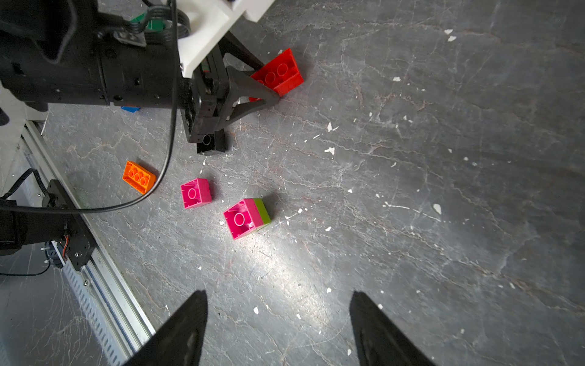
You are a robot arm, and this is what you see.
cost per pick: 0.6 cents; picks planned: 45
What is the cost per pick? 0.6 cents
How far is the black brick at (211, 145) beyond the floor at (412, 190) as seen from the camera? (in inches) 2.7
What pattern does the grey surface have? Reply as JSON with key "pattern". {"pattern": "marbled with pale veins"}
Can you estimate how far the floor at (412, 190) is from the black brick at (211, 145)? (in inches) 9.2
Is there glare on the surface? Yes, a soft bright reflection.
Which object lies further away from the lens, the spot at pixel (177, 161) or the spot at pixel (443, 338)? spot at pixel (177, 161)
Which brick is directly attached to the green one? A pink brick is attached to the green one.
